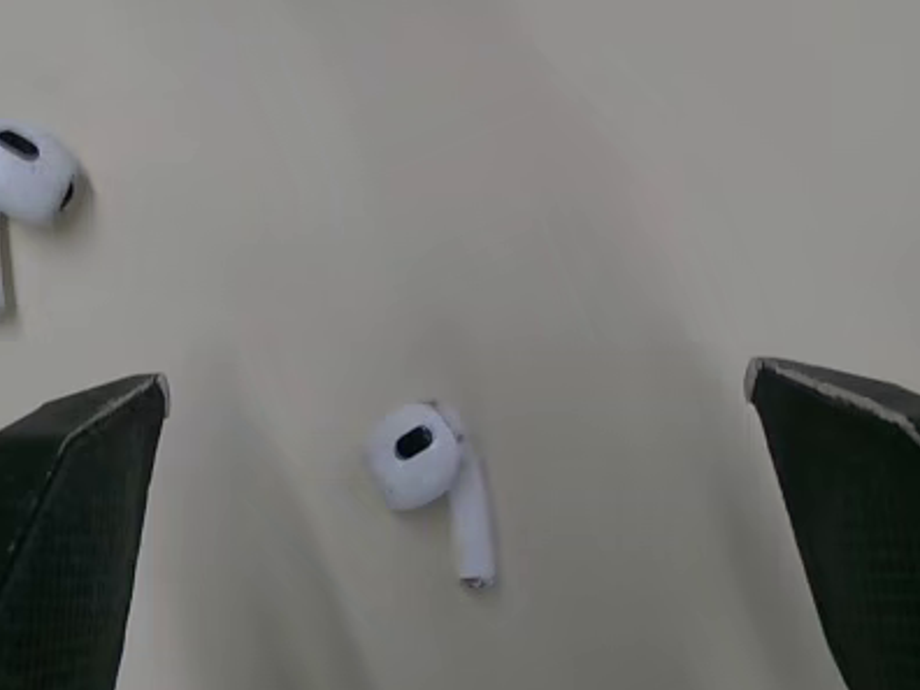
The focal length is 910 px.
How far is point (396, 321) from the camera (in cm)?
15.0
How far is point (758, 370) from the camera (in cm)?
10.2
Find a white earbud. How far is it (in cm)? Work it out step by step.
Position in the image: (419, 454)
Opposite edges: (399, 409), (480, 589)
Size in the image = sqrt((480 - 399)^2 + (589 - 409)^2) = 197 px
Physical size: about 3.2 cm
Depth = focal length * physical size / size in the image = 910 * 3.2 / 197 = 14.8 cm
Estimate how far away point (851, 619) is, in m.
0.081
